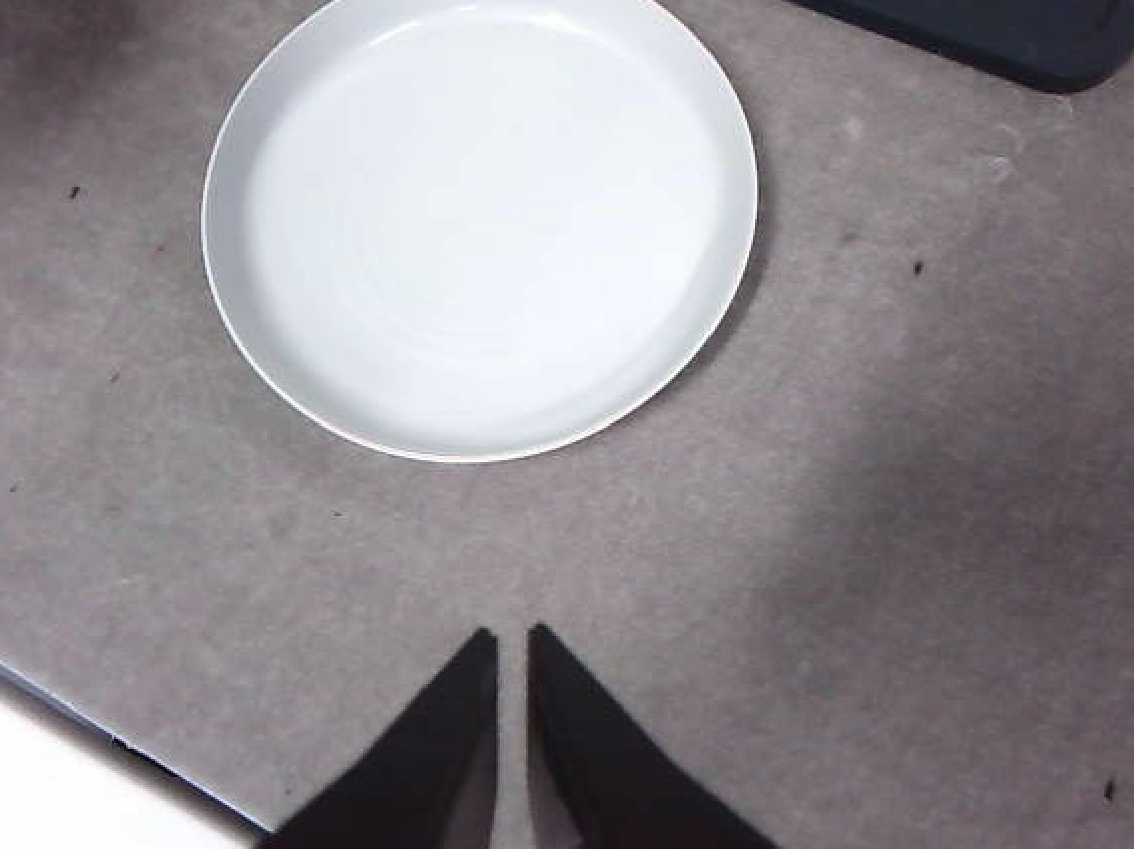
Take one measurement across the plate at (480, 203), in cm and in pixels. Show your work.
Physical span: about 18.7 cm
Edge pixels: (201, 212), (757, 212)
Span in pixels = 757 - 201 = 556 px
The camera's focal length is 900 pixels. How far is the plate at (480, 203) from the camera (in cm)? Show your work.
Distance from the camera = focal length * physical span / span in pixels = 900 * 18.7 / 556 = 30.3 cm
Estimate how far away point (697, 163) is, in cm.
31.2
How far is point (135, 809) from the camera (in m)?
0.282
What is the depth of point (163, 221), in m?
0.333
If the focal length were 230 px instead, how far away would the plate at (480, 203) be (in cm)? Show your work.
Distance from the camera = focal length * physical span / span in pixels = 230 * 18.7 / 556 = 7.7 cm
